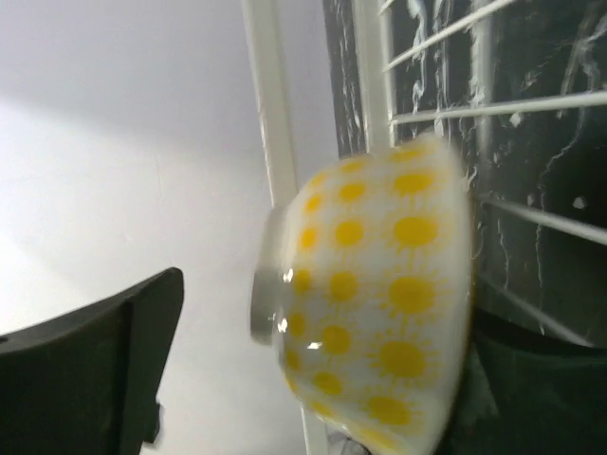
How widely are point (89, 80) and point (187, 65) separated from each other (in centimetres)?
16.5

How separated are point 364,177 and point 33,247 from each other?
31.43 inches

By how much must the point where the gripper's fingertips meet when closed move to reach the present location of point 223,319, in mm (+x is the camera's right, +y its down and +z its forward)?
(-159, 167, 623)

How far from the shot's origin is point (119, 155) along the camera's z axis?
2.165 ft

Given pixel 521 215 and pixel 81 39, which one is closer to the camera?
pixel 521 215

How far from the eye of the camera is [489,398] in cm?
7.2

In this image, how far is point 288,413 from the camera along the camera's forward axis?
85.7 centimetres

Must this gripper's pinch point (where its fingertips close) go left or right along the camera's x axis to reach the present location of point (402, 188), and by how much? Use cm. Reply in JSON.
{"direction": "right", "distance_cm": 3.3}

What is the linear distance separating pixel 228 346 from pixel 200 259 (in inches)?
8.05

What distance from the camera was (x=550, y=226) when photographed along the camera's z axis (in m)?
0.148

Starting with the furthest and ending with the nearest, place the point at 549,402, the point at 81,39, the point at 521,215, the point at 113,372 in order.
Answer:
the point at 81,39
the point at 521,215
the point at 113,372
the point at 549,402

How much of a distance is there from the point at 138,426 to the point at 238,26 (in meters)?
0.642

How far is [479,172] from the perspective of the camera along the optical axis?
0.197 metres

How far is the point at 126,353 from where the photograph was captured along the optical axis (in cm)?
9.7

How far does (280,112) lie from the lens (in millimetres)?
191

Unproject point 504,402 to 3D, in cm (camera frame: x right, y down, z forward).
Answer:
(3.6, 3.1, 6.7)

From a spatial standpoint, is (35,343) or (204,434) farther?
(204,434)

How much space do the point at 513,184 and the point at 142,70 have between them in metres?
0.632

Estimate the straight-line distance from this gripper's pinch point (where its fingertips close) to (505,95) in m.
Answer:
0.126

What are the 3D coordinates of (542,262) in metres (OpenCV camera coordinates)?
(0.100, 0.013, 0.155)

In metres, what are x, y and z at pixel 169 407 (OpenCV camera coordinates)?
(-0.301, 0.394, 0.827)

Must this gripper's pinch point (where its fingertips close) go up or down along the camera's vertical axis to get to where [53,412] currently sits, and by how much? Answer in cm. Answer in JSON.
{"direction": "down", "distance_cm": 1.7}

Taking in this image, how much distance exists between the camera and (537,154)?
5.90 inches

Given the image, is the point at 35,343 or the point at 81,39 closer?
the point at 35,343

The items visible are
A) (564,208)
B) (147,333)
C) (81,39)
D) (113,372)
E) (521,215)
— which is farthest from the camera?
(81,39)

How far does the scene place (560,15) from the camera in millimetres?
129

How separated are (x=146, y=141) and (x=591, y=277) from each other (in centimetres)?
67.1
